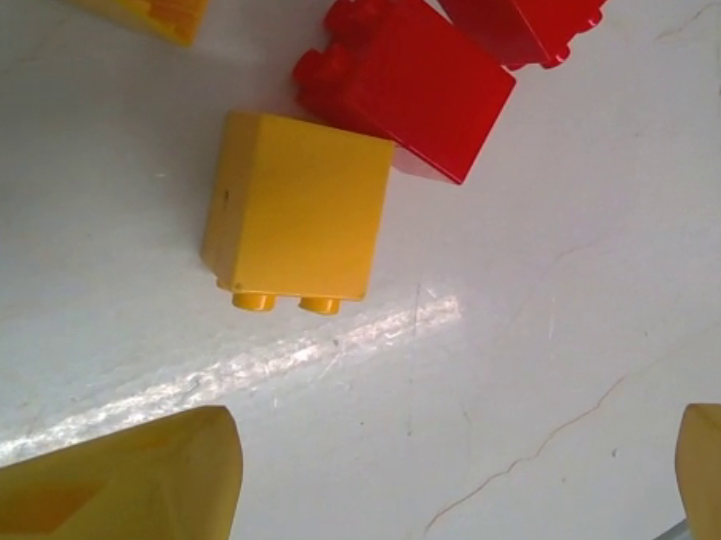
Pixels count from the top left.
Would a rightward swipe starting at the yellow brick near <296, 207>, as seen by the camera, head toward the red lego near <407, 88>?
=> yes
Cutting away the image from the top down, is the yellow brick near <296, 207> gone before the red lego near <407, 88>?
=> no
In the horizontal range covered by the yellow brick near <296, 207> and the red lego near <407, 88>, is the yellow brick near <296, 207> at the left or right end?
=> left
